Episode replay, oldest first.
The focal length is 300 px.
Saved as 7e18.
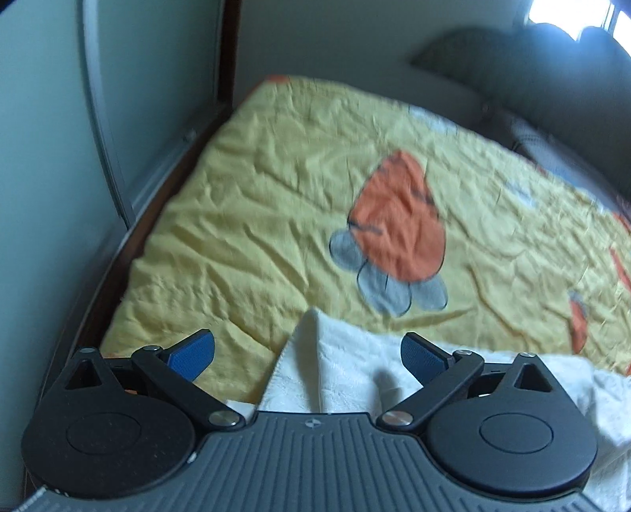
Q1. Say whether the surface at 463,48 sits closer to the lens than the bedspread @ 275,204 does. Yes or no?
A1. No.

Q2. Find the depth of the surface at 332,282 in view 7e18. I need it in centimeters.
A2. 19.8 cm.

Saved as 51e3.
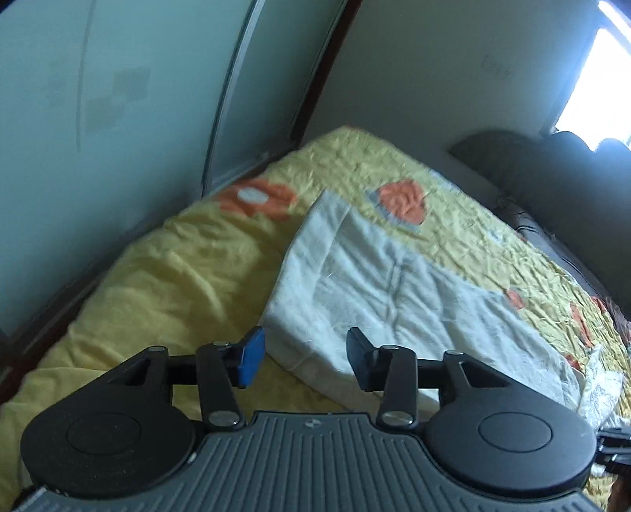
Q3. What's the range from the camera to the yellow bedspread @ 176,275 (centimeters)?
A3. 19.9 cm.

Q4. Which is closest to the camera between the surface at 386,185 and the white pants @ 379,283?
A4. The white pants @ 379,283.

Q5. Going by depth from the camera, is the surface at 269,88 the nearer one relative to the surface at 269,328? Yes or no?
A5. No.

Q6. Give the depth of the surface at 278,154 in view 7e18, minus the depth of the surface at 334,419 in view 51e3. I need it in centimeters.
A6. 20.9 cm.

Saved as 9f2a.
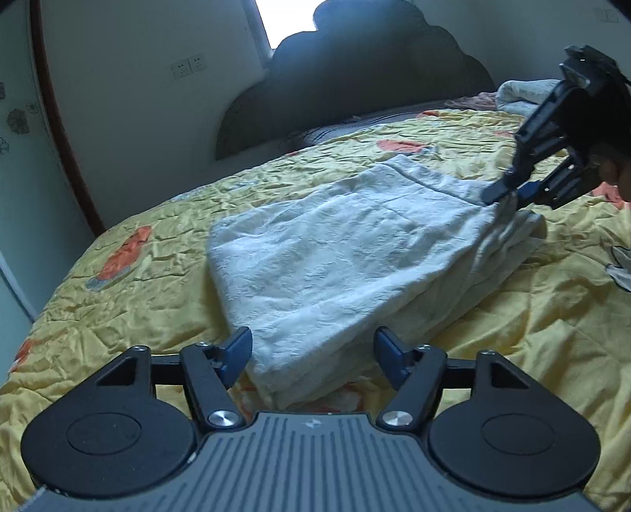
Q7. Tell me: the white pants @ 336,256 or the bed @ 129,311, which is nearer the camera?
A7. The white pants.

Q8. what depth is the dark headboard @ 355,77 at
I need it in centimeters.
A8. 140.6 cm.

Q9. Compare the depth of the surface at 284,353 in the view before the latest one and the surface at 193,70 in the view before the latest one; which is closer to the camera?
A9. The surface at 284,353 in the view before the latest one.

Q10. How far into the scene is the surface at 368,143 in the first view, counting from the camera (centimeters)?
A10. 33.1 cm.

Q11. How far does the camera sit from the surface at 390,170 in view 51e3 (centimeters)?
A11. 56.6 cm.

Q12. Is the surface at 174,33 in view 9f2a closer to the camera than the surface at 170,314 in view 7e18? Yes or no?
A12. No.

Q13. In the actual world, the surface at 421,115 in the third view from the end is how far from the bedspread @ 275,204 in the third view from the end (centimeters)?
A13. 38.7 cm.

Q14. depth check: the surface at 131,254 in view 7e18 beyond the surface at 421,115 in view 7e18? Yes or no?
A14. Yes.

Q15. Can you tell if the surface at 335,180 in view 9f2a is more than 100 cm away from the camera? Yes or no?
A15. No.

